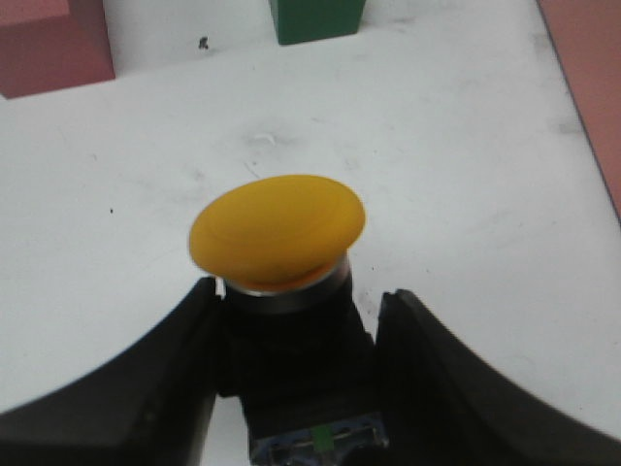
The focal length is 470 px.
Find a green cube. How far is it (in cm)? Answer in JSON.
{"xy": [301, 19], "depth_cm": 26.0}
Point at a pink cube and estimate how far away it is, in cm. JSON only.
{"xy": [54, 48], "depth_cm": 23.2}
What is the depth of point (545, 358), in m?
0.249
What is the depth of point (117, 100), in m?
0.270
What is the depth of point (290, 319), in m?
0.105
